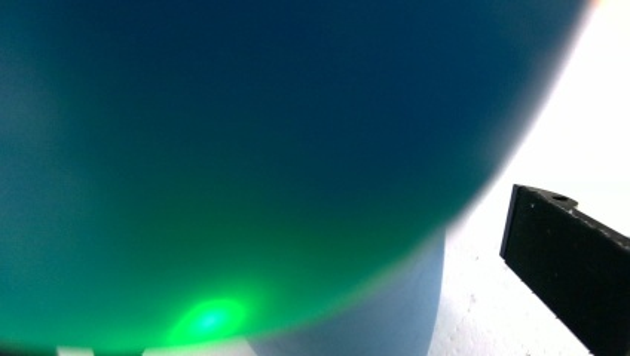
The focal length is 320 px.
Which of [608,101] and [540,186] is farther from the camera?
[608,101]

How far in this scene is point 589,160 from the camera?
0.167 meters

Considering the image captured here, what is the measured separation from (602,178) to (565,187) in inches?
0.72

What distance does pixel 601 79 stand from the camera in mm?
198

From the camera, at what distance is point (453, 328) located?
0.132 metres

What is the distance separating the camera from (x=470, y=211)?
0.531ft

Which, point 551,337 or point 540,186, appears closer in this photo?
point 551,337

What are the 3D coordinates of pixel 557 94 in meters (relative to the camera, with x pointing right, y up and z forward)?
(0.150, 0.052, 0.198)

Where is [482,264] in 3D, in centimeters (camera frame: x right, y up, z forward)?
(7.6, -4.0, 14.6)

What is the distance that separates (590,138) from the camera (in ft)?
0.572

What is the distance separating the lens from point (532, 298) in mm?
134

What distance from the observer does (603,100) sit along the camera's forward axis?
18.9cm

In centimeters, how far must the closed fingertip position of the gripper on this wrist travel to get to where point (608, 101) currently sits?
18.6

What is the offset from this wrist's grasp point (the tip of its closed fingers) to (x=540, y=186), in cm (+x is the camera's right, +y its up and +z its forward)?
(10.6, 0.2, 5.1)

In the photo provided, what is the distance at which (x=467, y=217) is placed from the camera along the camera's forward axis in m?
0.160

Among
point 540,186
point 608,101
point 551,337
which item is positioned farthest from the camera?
point 608,101

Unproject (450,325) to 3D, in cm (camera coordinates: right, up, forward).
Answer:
(5.7, -6.2, 13.3)

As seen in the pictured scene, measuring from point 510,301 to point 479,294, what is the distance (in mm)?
12

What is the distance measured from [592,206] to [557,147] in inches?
1.50

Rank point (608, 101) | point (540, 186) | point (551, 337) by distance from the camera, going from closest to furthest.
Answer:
point (551, 337), point (540, 186), point (608, 101)

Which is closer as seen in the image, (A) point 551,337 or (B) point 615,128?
(A) point 551,337

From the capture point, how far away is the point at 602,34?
0.222 metres

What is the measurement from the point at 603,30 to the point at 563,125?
0.338ft

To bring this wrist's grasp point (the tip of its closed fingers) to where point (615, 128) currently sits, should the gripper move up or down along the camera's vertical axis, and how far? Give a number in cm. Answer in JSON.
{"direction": "up", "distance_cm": 3.4}

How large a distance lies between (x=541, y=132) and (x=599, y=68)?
7.0 centimetres
